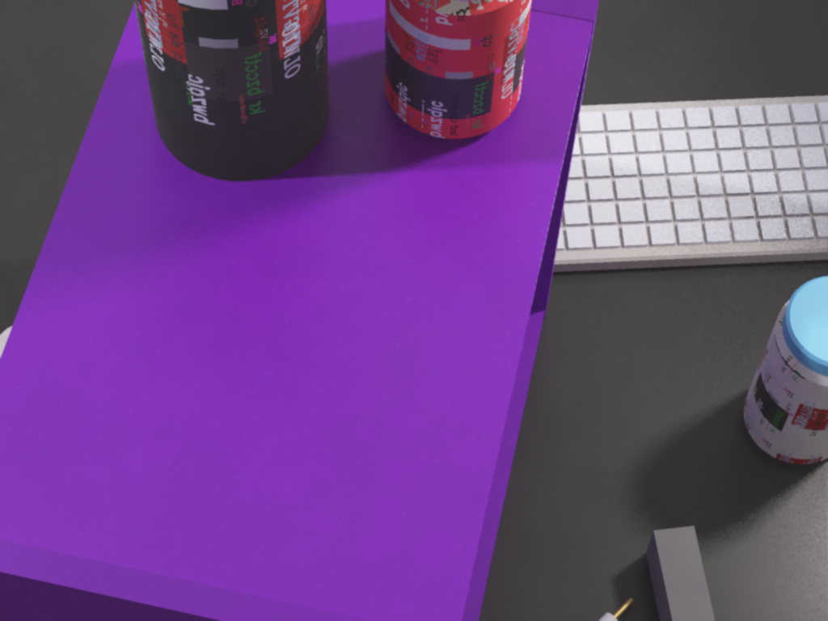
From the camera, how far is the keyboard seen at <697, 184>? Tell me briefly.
1.28 m or so.
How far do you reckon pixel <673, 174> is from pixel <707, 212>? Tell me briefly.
Estimated: 0.04 m.
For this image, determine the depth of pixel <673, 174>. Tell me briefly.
About 1.29 m from the camera.
